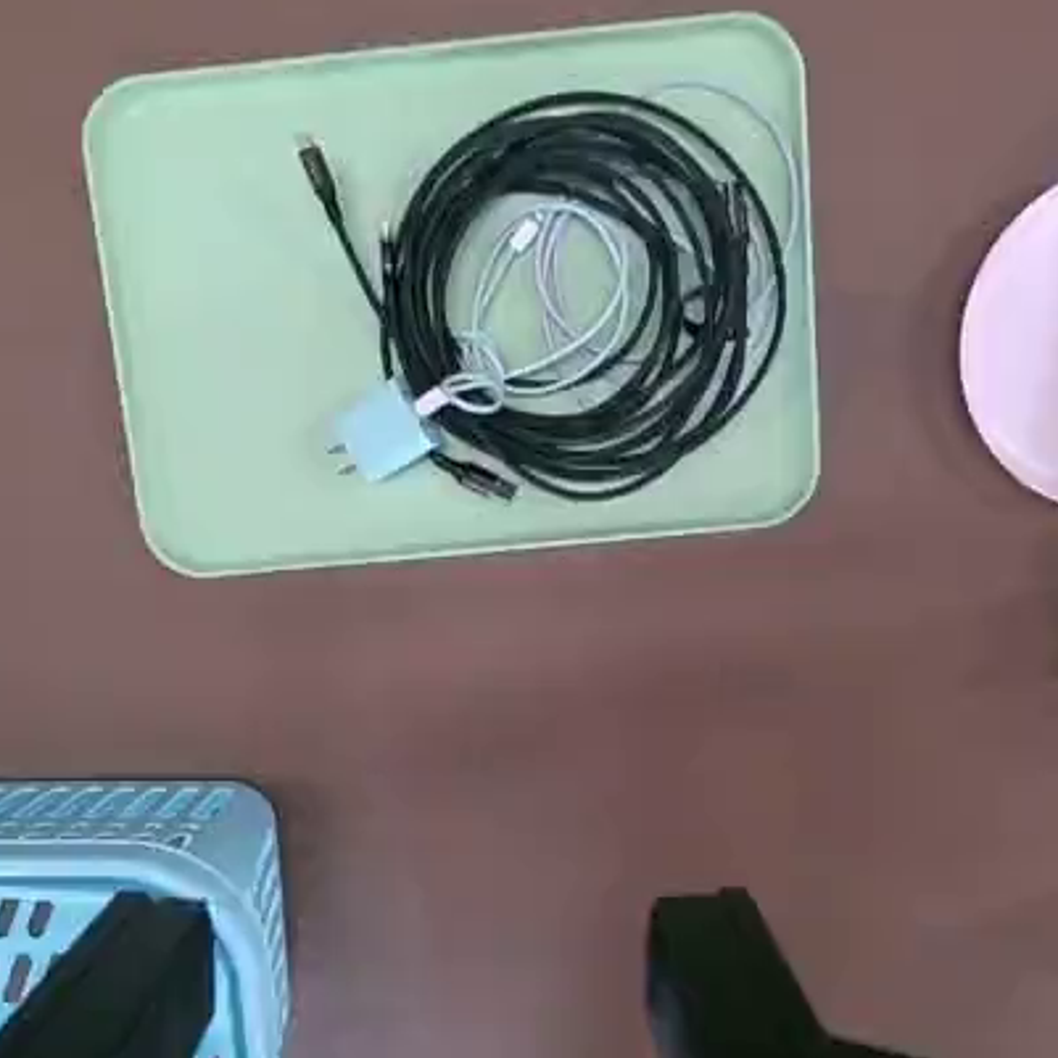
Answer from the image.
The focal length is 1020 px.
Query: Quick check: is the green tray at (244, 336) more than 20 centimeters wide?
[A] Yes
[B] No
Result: [A] Yes
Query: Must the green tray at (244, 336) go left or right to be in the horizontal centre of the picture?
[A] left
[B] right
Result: [B] right
